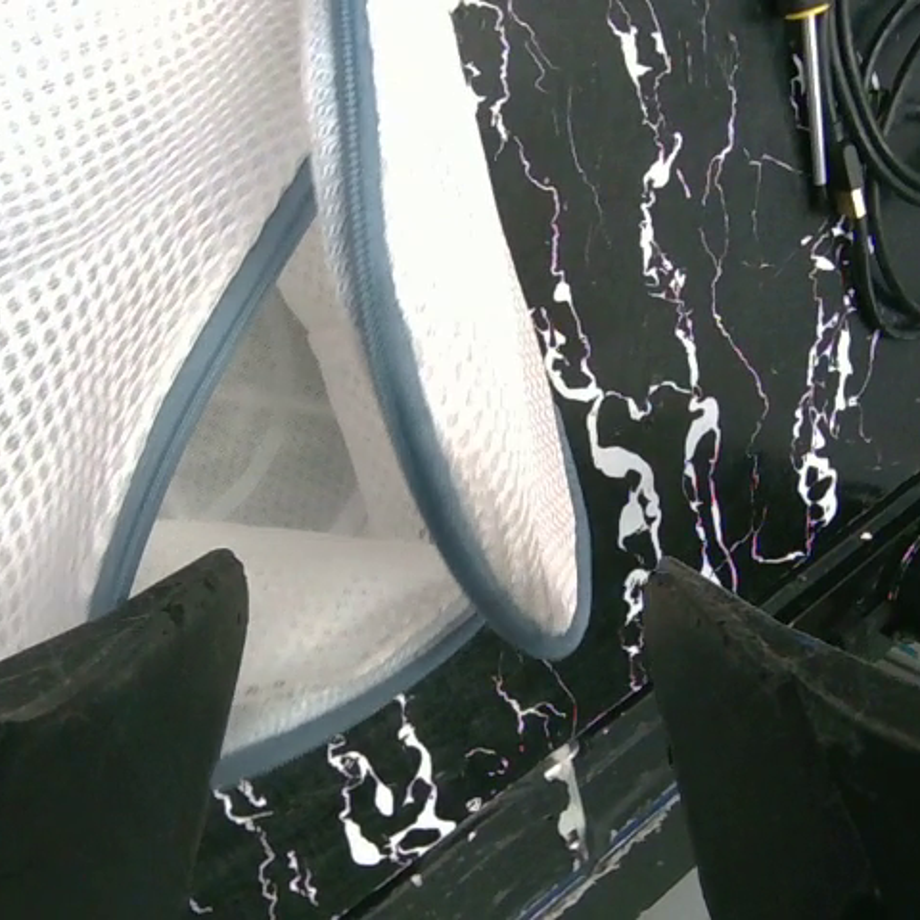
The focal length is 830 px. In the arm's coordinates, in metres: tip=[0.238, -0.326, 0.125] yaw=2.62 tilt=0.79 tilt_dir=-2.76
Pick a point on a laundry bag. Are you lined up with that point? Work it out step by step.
Laundry bag: at (94, 324)
Where the gripper would land, going straight down: (441, 566)
Gap right in the picture ≈ -0.050 m
Gap up in the picture ≈ 0.044 m
Picture right, in the arm's axes = (cos(yaw), sin(yaw)) = (cos(2.62), sin(2.62)) = (-0.867, 0.498)
Picture up, in the arm's axes = (-sin(yaw), cos(yaw)) = (-0.498, -0.867)
Move = gap right · picture right + gap up · picture up = -0.050 · (-0.867, 0.498) + 0.044 · (-0.498, -0.867) = (0.021, -0.063) m
Goal = tip + move = (0.238, -0.326) + (0.021, -0.063) = (0.259, -0.389) m
Distance to move = √(0.021² + (-0.063)²) = 0.066 m
Lined up (within 0.02 m)? 0.066 ≥ 0.02, so no
